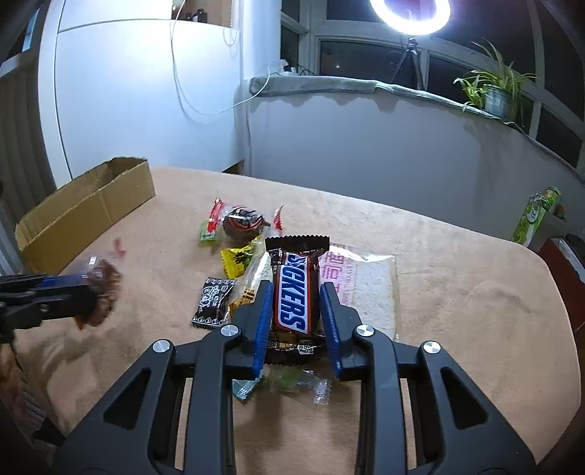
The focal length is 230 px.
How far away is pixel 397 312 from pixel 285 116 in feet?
2.34

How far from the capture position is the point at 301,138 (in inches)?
27.85

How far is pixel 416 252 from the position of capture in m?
0.22

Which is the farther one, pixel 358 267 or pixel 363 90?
pixel 363 90

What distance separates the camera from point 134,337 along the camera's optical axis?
0.13 meters

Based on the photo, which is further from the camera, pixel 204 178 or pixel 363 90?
pixel 363 90

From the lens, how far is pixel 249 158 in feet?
2.71

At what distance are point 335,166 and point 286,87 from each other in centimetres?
31.0

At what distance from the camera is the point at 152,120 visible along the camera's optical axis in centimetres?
41.8

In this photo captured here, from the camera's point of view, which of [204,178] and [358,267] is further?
[204,178]

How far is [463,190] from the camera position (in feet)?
1.87

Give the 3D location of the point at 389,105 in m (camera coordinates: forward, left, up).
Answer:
(0.545, -0.281, 0.367)

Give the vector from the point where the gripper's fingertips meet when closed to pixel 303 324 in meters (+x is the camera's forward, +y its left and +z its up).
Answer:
(-0.020, -0.004, -0.012)

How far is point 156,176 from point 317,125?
1.651ft

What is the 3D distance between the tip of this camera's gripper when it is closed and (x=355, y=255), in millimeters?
58

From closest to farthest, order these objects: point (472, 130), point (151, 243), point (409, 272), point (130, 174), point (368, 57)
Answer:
1. point (409, 272)
2. point (151, 243)
3. point (130, 174)
4. point (472, 130)
5. point (368, 57)

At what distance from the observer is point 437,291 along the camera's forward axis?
17.9 cm

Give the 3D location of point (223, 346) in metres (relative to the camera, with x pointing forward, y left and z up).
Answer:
(0.068, 0.024, -0.040)

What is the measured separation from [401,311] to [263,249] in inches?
4.94

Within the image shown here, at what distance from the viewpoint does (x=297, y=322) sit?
10.9 centimetres

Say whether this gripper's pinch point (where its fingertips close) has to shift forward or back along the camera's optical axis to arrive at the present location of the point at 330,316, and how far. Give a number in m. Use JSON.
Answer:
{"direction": "back", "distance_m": 0.039}

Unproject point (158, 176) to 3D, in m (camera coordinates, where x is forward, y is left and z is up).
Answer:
(0.389, 0.273, 0.110)

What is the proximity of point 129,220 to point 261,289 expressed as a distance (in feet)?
0.91

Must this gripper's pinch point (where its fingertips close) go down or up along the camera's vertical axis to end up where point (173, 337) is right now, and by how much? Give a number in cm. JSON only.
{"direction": "down", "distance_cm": 4.4}

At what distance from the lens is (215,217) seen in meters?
0.23

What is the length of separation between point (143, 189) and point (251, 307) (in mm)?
316

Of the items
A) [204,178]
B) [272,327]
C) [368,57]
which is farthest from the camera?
[368,57]
